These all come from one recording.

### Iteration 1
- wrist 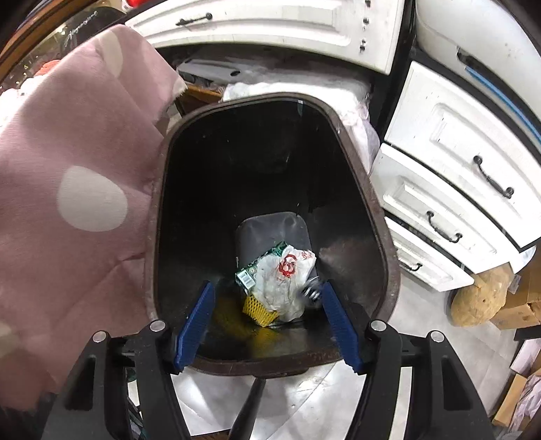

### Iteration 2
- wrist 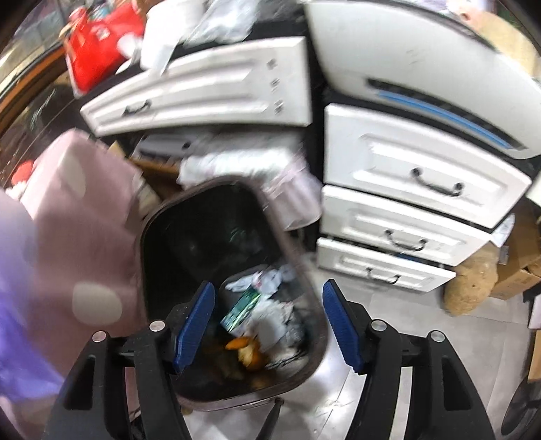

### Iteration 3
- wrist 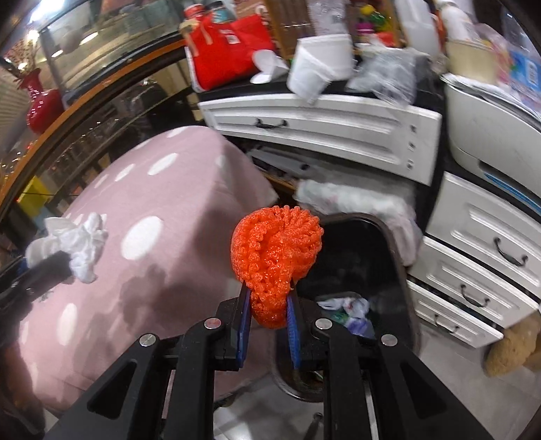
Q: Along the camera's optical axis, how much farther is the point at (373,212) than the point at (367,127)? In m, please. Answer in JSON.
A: {"result_m": 0.09}
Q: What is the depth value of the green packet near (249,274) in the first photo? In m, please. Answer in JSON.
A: {"result_m": 0.38}
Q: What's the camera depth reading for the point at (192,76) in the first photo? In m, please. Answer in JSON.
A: {"result_m": 0.55}
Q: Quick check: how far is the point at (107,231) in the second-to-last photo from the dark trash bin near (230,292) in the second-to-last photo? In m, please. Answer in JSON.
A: {"result_m": 0.35}
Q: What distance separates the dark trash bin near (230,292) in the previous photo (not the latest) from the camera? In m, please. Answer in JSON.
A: {"result_m": 0.51}
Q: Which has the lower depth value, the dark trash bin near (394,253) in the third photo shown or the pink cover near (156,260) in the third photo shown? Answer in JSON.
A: {"result": "pink cover"}
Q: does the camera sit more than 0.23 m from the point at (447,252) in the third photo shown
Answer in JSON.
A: {"result": true}
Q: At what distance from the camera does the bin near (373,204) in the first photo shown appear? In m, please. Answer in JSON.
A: {"result_m": 0.17}
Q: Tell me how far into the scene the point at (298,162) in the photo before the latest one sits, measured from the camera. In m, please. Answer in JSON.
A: {"result_m": 0.40}
